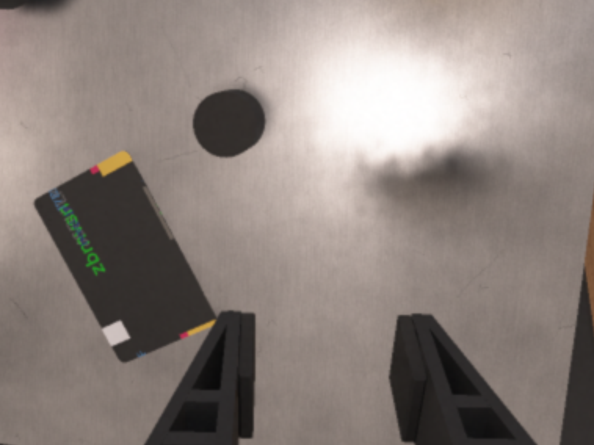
The camera's distance to the card seen at [124, 259] comes out to 0.295 m.
The distance from the camera to the cap seen at [229, 123] is 0.256 m.
Measured point to point, the cap seen at [229, 123] and the surface at [298, 180] are 0.038 m apart.
The z-distance from the camera to the surface at [541, 303] is 0.269 m.
The scene depth at the surface at [532, 309] is 0.270 m.
Looking through the camera, the surface at [129, 379] is about 0.311 m away.
The camera is separated from the surface at [140, 110] by 0.277 m.
